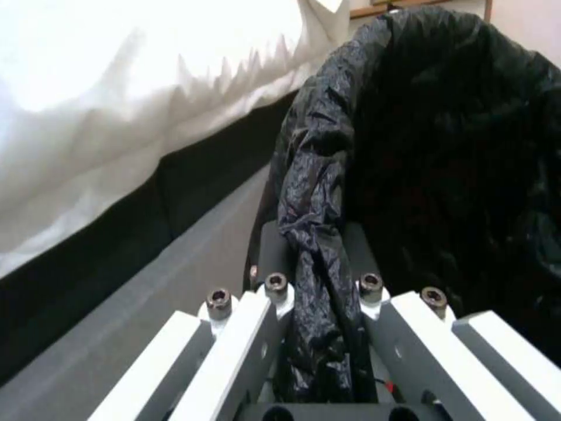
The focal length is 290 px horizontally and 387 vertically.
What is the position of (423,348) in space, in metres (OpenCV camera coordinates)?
(0.035, 0.025, 0.071)

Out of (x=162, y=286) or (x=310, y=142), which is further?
(x=162, y=286)

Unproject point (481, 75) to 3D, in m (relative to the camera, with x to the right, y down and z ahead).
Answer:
(0.118, -0.062, 0.168)

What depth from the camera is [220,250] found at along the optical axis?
0.552 metres

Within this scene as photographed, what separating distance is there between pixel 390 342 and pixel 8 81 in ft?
0.996

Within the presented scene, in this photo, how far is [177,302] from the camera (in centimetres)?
45.6

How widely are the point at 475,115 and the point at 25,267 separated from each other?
412 millimetres

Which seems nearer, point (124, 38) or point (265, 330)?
point (265, 330)

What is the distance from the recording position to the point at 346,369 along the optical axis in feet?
0.287

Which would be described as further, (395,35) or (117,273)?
(117,273)

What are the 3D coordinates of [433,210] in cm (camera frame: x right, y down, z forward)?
(10.9, -0.2, 20.7)

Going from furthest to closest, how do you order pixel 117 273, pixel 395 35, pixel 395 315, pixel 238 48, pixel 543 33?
pixel 543 33 → pixel 238 48 → pixel 117 273 → pixel 395 35 → pixel 395 315

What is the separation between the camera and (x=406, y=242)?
0.699 ft

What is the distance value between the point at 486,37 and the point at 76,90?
0.323 metres

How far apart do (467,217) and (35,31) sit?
0.363 metres

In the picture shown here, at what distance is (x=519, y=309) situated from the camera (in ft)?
0.647

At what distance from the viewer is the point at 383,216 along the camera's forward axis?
20.6cm

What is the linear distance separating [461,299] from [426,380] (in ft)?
0.571

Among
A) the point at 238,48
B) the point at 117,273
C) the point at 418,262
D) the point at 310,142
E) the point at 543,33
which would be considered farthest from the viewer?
the point at 543,33

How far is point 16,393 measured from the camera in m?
0.292

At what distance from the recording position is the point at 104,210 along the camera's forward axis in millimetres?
333

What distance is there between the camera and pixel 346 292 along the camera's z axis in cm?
9.5

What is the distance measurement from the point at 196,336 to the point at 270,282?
2.7cm
